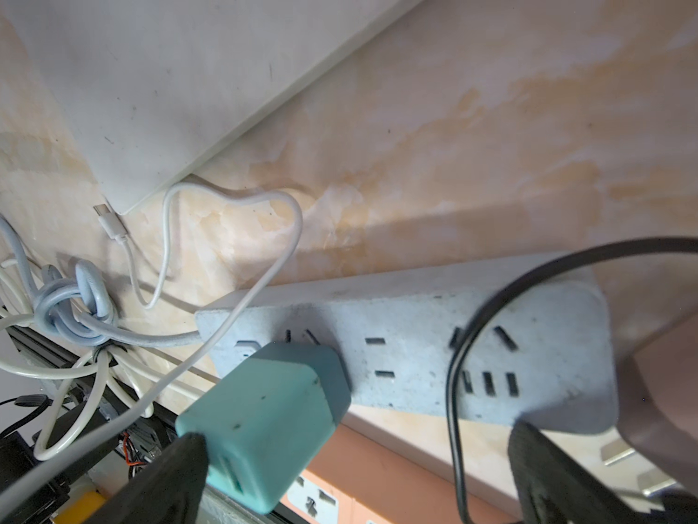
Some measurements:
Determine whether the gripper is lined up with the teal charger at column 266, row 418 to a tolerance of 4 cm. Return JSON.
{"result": true}

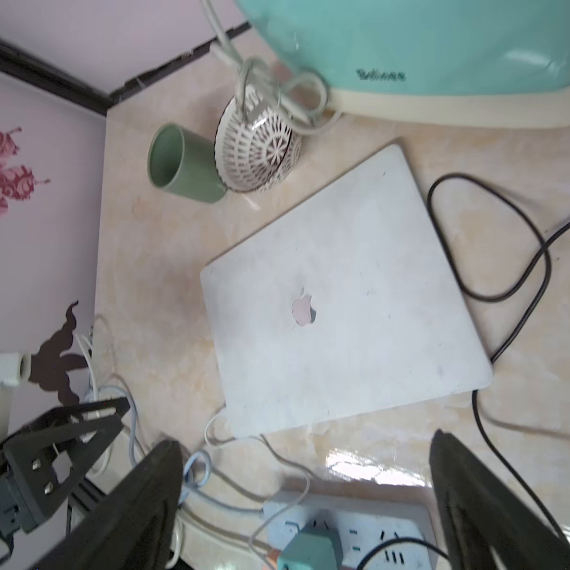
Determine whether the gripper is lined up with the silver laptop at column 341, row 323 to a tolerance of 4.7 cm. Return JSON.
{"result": false}

